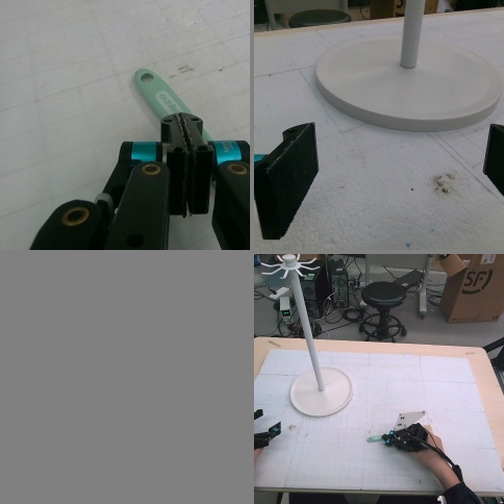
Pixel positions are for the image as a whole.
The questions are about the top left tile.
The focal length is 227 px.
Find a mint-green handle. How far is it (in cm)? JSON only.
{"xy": [161, 94], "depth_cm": 12.5}
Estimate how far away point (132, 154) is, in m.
0.08
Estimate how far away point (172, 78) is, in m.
0.13
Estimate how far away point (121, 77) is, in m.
0.14
